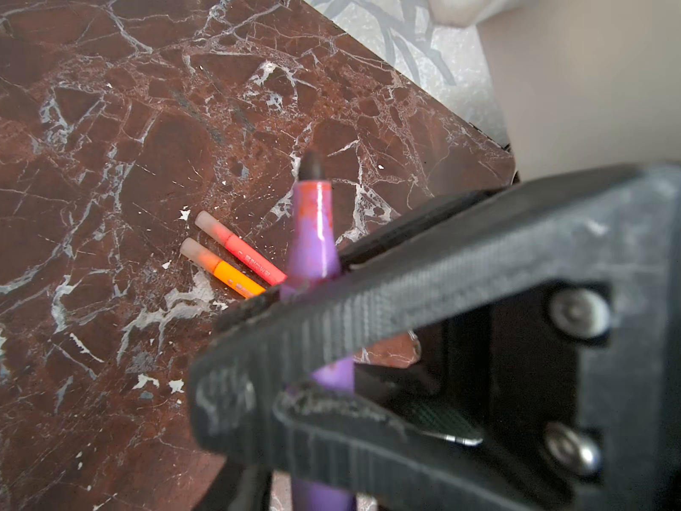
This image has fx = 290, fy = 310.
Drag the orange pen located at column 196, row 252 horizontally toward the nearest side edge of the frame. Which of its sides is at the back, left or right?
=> right
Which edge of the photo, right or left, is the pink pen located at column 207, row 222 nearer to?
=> left
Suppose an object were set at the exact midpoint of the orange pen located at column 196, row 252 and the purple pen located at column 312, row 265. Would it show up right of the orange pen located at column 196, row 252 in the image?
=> yes
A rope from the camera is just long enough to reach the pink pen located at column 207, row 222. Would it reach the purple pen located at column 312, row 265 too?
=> yes
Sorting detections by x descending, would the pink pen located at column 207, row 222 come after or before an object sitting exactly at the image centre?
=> after
